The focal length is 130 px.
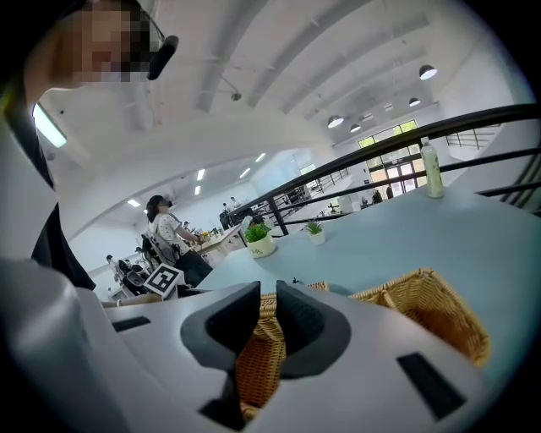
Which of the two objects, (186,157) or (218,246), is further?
(186,157)

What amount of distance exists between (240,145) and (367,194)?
21.911ft

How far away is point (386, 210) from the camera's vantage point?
0.398 m

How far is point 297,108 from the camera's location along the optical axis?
3665 millimetres

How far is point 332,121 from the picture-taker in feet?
9.525

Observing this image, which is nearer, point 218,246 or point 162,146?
point 218,246

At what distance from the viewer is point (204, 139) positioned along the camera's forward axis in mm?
2407

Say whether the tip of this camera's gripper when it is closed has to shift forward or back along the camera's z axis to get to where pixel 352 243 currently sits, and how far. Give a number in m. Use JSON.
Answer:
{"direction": "forward", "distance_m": 0.236}

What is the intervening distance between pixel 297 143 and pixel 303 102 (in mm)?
1451

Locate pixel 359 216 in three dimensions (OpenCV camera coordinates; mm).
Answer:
(379, -10, 473)

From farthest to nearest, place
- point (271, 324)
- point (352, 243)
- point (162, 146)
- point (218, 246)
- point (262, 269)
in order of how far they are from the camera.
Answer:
1. point (162, 146)
2. point (218, 246)
3. point (262, 269)
4. point (352, 243)
5. point (271, 324)

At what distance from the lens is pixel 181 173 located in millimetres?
2144

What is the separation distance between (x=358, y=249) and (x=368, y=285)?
127 millimetres

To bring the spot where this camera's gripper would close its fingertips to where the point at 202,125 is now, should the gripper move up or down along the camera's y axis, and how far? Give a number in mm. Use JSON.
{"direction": "up", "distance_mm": 2195}

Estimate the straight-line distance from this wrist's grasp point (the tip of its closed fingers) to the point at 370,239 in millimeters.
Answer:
364

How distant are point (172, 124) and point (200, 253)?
2.772 m

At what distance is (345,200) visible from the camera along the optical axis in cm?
669.3

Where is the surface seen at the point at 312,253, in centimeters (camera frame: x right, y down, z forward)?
(14.2, 11.5, 40.5)

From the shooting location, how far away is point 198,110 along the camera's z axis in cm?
228.0

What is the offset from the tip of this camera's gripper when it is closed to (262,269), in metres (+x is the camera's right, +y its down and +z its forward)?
(-0.018, 0.133, 0.343)

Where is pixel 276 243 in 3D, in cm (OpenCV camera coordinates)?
(3.6, 12.3, 60.9)

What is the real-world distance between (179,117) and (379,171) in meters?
7.946

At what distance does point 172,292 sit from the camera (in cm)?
18.6

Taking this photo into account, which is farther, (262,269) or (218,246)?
(218,246)

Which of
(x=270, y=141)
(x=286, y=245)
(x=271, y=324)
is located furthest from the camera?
(x=270, y=141)

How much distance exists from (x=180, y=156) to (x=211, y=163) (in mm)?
669

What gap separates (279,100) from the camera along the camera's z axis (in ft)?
10.283
